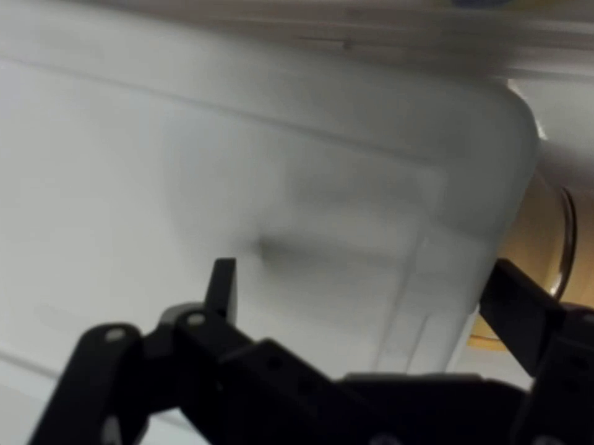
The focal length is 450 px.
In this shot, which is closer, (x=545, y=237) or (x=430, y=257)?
(x=430, y=257)

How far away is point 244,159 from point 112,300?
8.3 centimetres

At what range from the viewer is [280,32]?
25.0 centimetres

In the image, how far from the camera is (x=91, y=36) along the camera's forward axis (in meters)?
0.141

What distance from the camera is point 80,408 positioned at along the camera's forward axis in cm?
8.4

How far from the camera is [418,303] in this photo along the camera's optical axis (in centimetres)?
15.1

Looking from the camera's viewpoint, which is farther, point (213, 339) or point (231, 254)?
point (231, 254)

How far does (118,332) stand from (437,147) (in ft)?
0.324

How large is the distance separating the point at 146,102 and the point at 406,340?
0.118 m

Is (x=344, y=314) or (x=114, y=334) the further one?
(x=344, y=314)

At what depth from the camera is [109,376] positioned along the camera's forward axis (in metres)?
0.092

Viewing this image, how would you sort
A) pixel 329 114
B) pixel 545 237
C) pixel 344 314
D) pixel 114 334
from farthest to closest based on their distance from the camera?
1. pixel 545 237
2. pixel 344 314
3. pixel 329 114
4. pixel 114 334

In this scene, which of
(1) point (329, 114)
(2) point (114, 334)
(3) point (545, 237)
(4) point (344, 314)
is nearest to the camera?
(2) point (114, 334)

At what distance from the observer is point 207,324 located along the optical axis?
0.368 ft

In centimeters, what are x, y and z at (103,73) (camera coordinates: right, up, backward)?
(-6.3, 4.9, -14.5)

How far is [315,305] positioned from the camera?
0.527ft

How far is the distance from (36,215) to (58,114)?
4.3 cm

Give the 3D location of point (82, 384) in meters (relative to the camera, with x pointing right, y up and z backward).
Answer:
(-0.044, -0.033, -0.090)

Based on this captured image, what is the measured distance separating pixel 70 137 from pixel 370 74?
0.105 m

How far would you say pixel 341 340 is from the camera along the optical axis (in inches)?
6.43

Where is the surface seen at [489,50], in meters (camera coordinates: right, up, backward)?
(0.095, 0.086, -0.233)

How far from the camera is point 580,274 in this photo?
21.3 cm

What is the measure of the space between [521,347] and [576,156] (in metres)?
0.151
